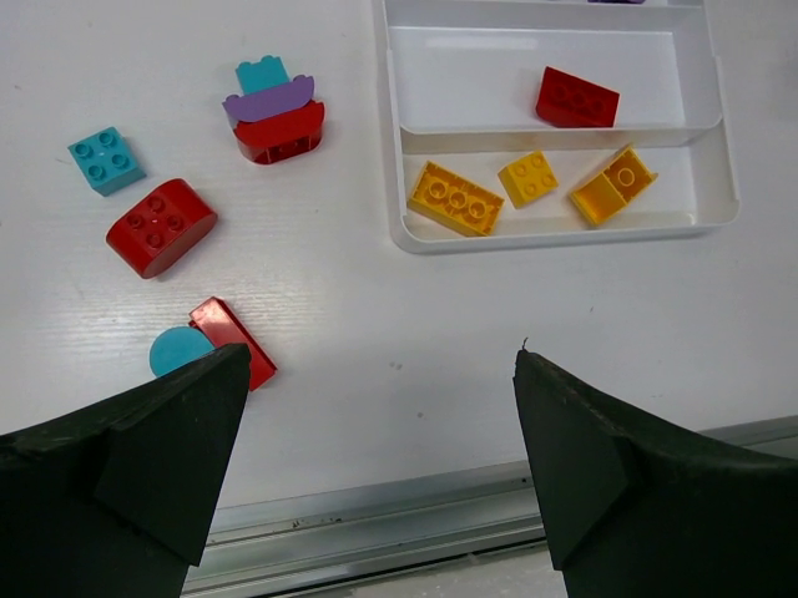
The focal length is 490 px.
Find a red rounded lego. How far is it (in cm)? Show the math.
Location: (160, 226)
Edge pixels: (125, 261), (197, 195)
Size in the image = √((197 - 125)² + (261 - 195)²) = 98 px
True size ≈ 6.0 cm
Depth = focal length · true size / size in the image = 490 · 6.0 / 98 = 30.0 cm
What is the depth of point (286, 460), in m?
0.341
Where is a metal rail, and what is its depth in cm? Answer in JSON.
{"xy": [412, 523], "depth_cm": 36.1}
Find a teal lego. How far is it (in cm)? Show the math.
Location: (104, 160)
Edge pixels: (84, 174), (130, 148)
Size in the image = √((130 - 84)² + (174 - 148)²) = 53 px
True size ≈ 3.3 cm
Depth = focal length · true size / size in the image = 490 · 3.3 / 53 = 30.5 cm
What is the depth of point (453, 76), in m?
0.378
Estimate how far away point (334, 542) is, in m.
0.349
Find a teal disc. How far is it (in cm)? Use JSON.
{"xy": [180, 351], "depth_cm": 30.3}
